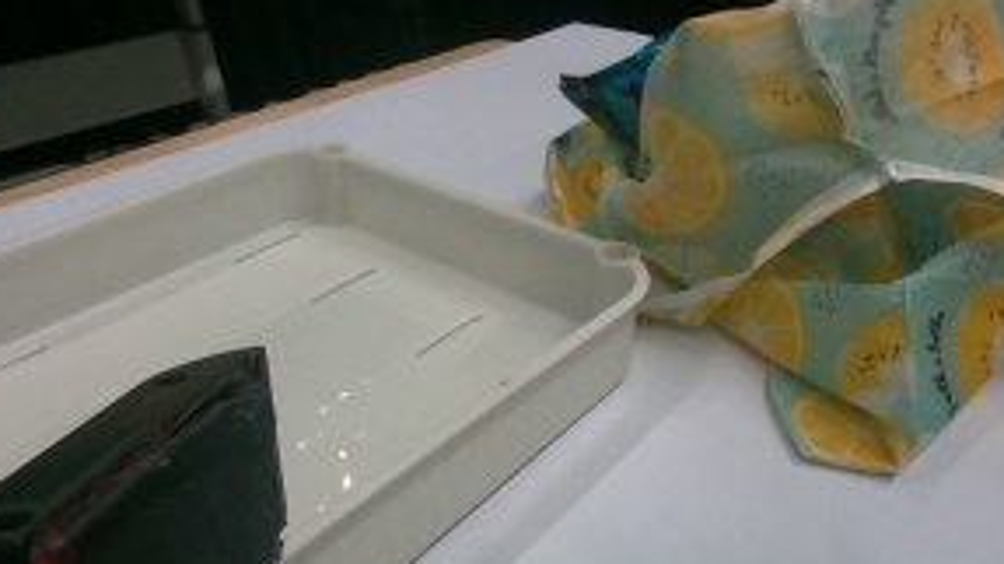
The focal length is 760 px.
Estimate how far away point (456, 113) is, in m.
0.516
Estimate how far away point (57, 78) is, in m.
1.496
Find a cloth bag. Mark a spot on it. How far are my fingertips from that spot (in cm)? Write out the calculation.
Where the fingertips would meet: pixel (645, 404), depth ≈ 11.4 cm
Cloth bag: pixel (893, 197), depth ≈ 25.9 cm
Ahead = object depth − fingertip depth = 25.9 − 11.4 = 14.5 cm
Right of the fingertips ≈ 9.7 cm
Down from the fingertips ≈ -6.1 cm
Total distance = √(ahead² + right² + down²) = √(14.5² + 9.7² + (-6.1)²) = 18.5 cm
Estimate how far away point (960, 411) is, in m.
0.268
